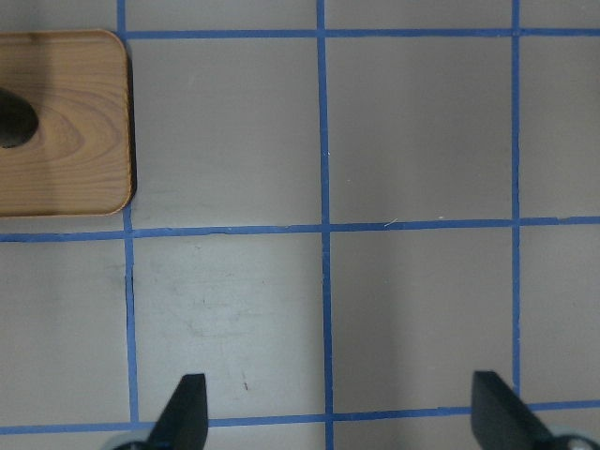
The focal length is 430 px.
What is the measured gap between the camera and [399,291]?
543 millimetres

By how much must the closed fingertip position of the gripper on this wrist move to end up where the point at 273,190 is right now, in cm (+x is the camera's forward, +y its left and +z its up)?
(37.3, 5.0, 10.0)

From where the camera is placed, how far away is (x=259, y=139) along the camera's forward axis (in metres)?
0.531

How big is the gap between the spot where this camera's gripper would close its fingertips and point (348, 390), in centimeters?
41.4

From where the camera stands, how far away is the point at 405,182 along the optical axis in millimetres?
540

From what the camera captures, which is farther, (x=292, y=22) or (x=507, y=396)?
(x=292, y=22)

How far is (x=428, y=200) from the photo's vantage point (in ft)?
1.777

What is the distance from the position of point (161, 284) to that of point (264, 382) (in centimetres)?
17.6

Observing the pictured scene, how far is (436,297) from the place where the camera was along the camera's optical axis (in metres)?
0.545

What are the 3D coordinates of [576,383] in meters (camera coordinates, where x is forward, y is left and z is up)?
(0.556, -0.351, -0.206)

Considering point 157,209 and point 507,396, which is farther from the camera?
point 157,209

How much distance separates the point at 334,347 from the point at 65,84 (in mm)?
456

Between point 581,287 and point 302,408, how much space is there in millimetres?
387

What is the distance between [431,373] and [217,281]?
0.294 meters

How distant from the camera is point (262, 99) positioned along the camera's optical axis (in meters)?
0.530

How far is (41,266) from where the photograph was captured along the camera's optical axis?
0.524m

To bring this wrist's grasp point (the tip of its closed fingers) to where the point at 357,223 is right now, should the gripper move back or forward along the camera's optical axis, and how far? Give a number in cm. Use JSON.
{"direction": "forward", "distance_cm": 37.8}

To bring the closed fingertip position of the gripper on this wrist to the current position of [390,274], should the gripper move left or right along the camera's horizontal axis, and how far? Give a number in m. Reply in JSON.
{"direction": "right", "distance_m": 0.096}

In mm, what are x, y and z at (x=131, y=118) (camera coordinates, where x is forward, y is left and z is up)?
(525, 209, 128)

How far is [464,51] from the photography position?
538 mm

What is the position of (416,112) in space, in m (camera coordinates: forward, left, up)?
(0.538, -0.140, 0.138)

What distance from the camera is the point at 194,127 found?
0.527 m

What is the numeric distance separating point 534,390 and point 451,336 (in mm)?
131

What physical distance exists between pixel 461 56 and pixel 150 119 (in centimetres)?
39.1
